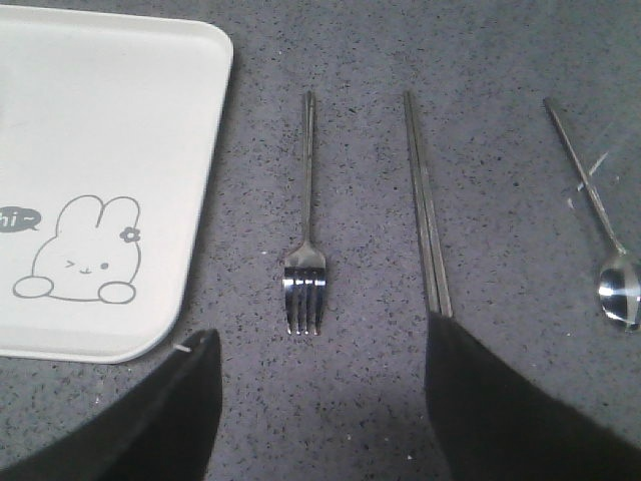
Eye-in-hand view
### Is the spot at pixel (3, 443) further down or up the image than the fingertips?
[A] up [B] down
[B] down

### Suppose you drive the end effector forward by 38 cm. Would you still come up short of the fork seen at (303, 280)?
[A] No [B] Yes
[A] No

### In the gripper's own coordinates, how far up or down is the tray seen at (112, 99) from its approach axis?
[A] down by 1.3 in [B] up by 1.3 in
[B] up by 1.3 in

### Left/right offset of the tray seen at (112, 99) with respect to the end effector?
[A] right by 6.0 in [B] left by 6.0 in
[B] left by 6.0 in

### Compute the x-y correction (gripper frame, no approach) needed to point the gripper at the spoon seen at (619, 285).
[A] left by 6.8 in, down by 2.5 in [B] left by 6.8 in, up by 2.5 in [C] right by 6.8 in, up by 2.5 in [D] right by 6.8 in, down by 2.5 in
[D] right by 6.8 in, down by 2.5 in

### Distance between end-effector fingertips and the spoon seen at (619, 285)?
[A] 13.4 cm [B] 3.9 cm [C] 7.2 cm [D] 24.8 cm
[D] 24.8 cm

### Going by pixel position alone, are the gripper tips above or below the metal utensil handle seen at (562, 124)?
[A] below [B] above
[A] below

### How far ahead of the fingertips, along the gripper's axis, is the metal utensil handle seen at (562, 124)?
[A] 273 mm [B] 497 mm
[A] 273 mm

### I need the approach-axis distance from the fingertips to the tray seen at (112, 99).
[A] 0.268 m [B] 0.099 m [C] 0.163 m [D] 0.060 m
[A] 0.268 m

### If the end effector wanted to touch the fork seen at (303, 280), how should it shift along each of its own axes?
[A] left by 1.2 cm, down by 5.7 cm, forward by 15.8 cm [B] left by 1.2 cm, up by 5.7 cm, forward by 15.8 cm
[A] left by 1.2 cm, down by 5.7 cm, forward by 15.8 cm

